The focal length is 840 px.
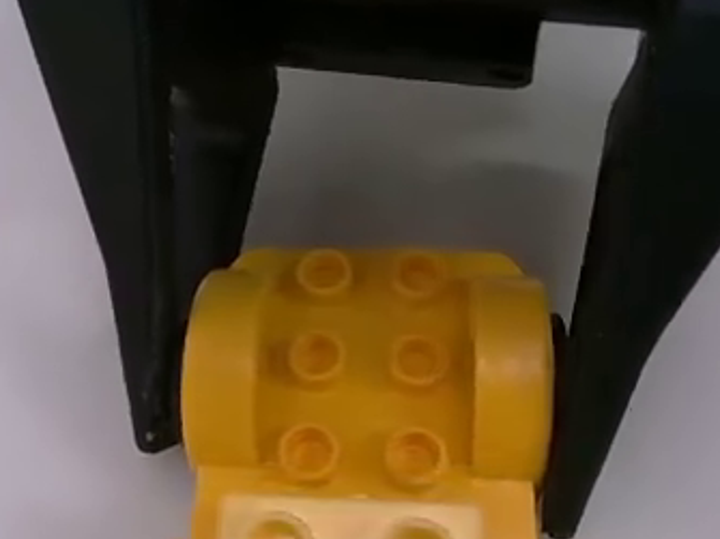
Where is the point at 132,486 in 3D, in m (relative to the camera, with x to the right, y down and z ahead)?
(-0.041, 0.039, 0.147)

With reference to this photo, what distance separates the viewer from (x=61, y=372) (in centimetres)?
16.1

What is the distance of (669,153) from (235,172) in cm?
8.1

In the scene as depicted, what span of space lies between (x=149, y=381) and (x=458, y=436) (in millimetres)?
51

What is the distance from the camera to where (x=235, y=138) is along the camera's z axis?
157 mm

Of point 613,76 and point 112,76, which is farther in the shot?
point 613,76

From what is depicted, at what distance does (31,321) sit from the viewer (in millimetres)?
168

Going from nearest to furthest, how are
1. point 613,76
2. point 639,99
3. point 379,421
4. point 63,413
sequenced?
point 639,99
point 379,421
point 63,413
point 613,76

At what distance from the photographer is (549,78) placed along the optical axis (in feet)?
0.651

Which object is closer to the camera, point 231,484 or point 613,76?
point 231,484

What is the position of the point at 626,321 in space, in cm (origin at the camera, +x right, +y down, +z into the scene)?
(3.5, 0.7, 11.4)

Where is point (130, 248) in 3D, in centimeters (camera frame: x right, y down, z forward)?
(-3.6, -0.3, 12.8)

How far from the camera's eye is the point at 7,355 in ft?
0.537

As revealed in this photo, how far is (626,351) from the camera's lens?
0.116 metres

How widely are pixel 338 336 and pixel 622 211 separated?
0.048 m

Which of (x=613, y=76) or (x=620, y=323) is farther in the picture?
(x=613, y=76)

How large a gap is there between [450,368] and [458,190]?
61 mm

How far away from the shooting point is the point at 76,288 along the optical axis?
17.2 cm

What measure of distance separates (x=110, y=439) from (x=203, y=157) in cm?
5.5

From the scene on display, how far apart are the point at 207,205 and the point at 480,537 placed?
0.248 ft

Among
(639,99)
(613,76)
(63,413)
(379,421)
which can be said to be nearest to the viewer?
(639,99)

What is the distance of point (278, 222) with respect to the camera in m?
0.179

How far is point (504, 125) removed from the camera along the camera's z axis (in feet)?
0.628
